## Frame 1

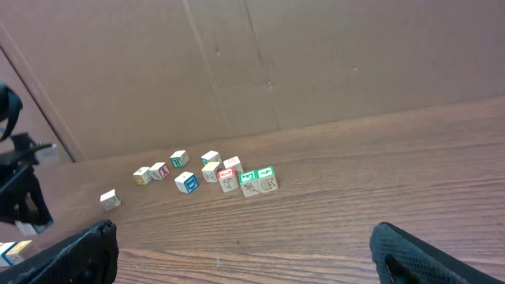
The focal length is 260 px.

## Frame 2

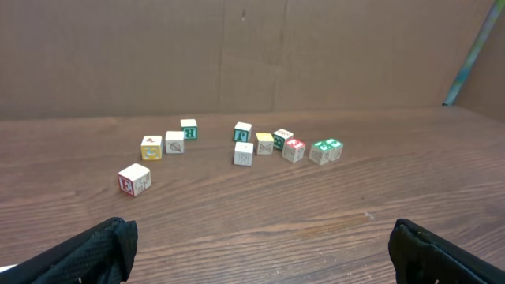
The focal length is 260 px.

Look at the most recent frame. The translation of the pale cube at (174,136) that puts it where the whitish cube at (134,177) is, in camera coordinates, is 2.1 cm left, 5.6 cm down and 10.7 cm back.
